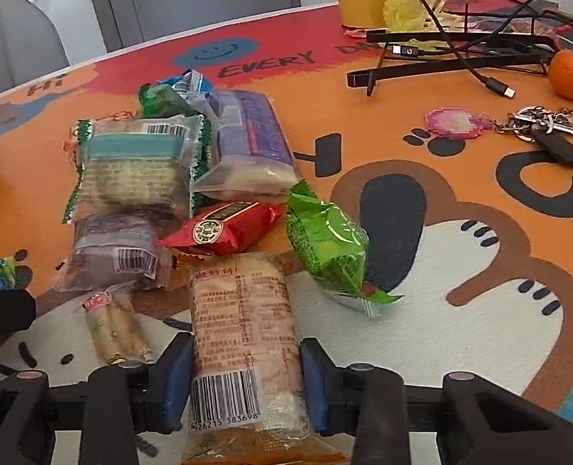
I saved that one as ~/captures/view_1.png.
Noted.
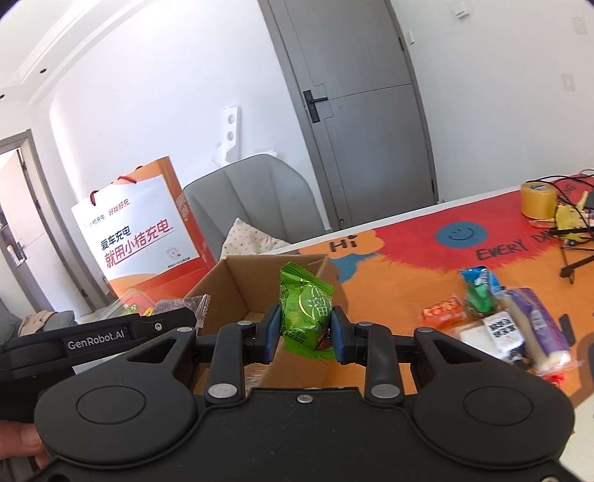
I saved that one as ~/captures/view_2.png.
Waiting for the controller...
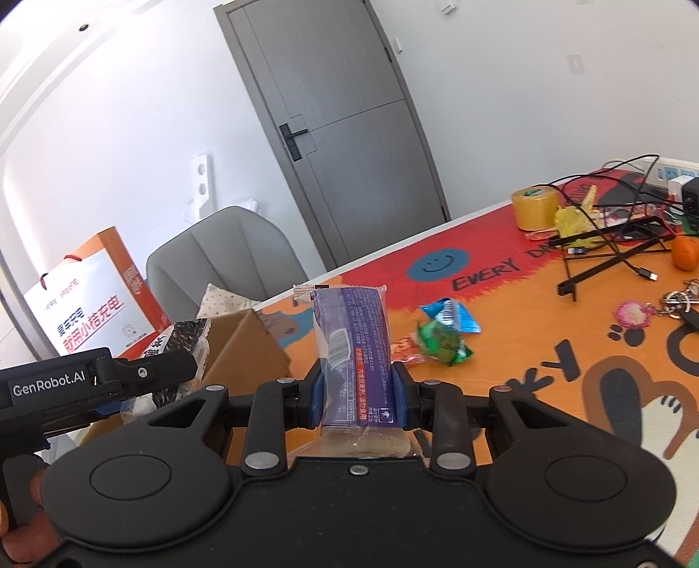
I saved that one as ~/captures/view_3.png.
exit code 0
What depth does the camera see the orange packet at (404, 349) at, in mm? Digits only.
305
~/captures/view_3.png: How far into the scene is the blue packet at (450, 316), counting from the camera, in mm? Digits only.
313
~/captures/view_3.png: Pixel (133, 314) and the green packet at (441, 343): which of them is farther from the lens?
pixel (133, 314)
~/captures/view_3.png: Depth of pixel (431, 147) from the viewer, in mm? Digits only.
1792
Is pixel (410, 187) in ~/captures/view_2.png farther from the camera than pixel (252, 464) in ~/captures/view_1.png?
yes
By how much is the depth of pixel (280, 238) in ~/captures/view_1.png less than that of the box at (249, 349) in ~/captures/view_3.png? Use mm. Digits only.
59
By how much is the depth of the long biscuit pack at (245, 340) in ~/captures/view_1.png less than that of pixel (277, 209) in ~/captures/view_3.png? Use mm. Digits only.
1733
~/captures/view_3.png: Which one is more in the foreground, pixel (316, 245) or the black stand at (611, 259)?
black stand at (611, 259)
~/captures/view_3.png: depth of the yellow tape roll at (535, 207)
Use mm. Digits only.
419
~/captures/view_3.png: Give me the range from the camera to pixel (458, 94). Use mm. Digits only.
1184
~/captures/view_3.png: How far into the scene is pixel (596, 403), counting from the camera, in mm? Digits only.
189
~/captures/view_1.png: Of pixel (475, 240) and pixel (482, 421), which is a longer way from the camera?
pixel (475, 240)
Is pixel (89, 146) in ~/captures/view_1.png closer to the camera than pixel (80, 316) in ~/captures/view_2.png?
yes
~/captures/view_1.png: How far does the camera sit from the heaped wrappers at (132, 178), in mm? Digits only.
221
